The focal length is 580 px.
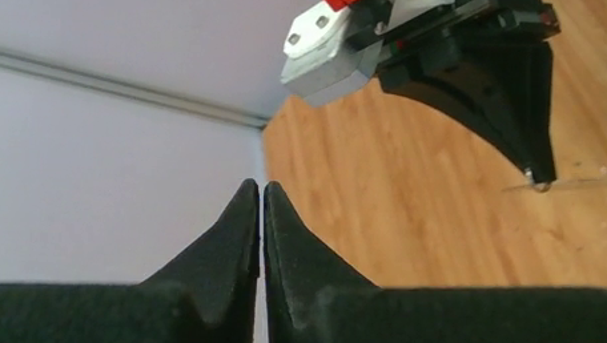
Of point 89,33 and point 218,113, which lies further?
point 218,113

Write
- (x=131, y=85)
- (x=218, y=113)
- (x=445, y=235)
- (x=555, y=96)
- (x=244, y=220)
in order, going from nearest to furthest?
(x=244, y=220) < (x=555, y=96) < (x=445, y=235) < (x=131, y=85) < (x=218, y=113)

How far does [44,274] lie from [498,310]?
890 mm

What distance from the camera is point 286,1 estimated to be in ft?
3.185

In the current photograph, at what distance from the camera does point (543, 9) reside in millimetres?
315

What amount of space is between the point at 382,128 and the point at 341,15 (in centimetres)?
56.4

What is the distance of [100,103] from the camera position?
1037 millimetres

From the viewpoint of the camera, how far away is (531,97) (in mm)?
327

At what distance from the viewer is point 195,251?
3.91 inches

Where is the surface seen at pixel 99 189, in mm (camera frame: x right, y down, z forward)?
(-342, 30, 942)

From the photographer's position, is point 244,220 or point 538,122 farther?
point 538,122

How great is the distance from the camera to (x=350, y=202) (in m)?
0.836

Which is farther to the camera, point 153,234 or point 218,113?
point 218,113

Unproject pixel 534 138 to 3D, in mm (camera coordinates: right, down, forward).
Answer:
(128, -19, 328)

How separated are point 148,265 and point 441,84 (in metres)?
0.717

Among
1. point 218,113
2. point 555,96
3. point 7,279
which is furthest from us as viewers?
point 218,113

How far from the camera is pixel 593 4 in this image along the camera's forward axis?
1.778 ft

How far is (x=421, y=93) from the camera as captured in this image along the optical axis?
0.305 m

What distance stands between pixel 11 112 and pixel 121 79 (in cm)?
21.1

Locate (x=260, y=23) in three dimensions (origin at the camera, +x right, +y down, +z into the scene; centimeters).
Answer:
(-7.8, -26.4, 100.0)

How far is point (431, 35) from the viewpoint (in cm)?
27.8

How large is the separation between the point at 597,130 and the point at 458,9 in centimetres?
31.4

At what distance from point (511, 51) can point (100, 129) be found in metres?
0.847
